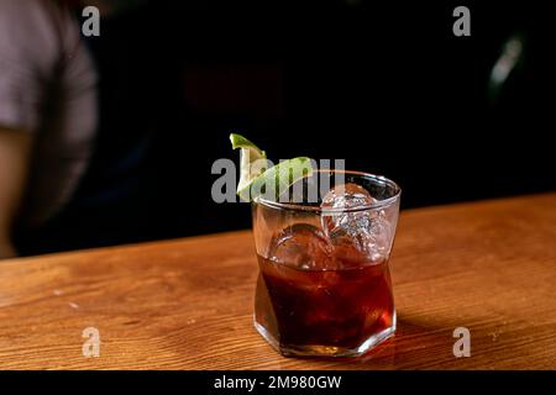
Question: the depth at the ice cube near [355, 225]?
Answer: Approximately 60.8 cm.

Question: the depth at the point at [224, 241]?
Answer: Approximately 82.1 cm.

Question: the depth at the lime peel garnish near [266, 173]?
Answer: Approximately 62.1 cm.

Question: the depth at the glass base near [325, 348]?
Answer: Approximately 61.6 cm.

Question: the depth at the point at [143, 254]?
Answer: Approximately 79.0 cm.

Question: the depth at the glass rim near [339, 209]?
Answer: Approximately 59.9 cm.

